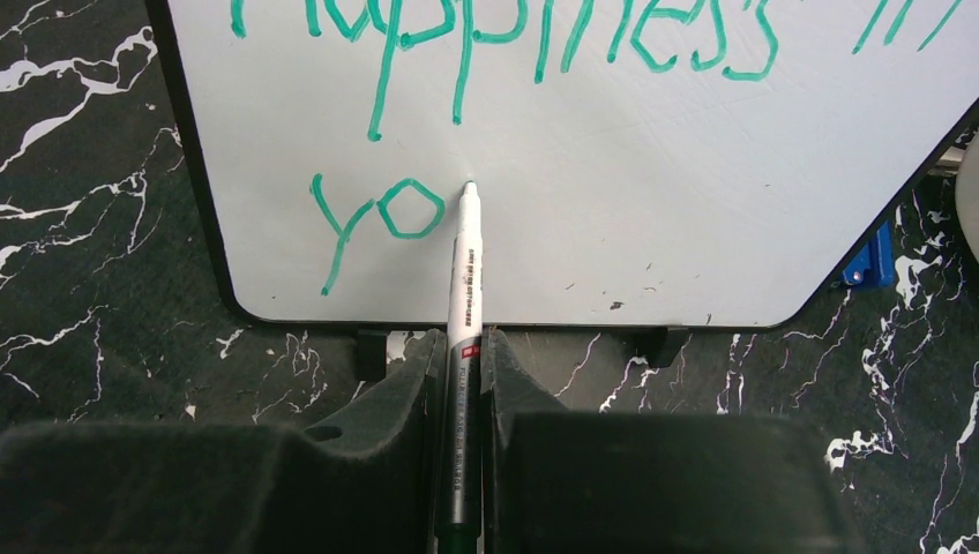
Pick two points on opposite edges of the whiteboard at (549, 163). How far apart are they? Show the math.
Physical size ≈ 28.9 cm
Edges: (204, 163), (921, 163)
Size in the image = 921 - 204 = 717 px
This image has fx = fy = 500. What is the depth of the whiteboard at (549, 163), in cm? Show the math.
Depth = focal length · physical size / size in the image = 500 · 28.9 / 717 = 20.2 cm
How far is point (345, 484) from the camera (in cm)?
4.6
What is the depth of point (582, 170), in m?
0.195
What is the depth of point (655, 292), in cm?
25.0
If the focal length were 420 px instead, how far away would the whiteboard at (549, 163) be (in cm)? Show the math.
Depth = focal length · physical size / size in the image = 420 · 28.9 / 717 = 16.9 cm
